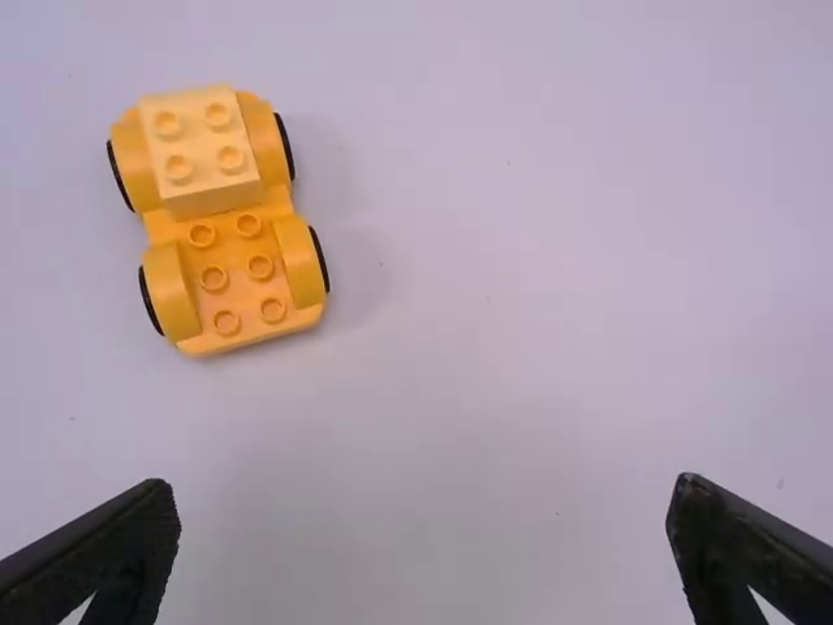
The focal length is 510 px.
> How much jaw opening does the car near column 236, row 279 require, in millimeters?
51 millimeters
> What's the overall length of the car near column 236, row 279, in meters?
0.087 meters
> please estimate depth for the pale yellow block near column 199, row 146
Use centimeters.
16.5 centimeters
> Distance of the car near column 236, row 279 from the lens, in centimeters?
17.7 centimeters
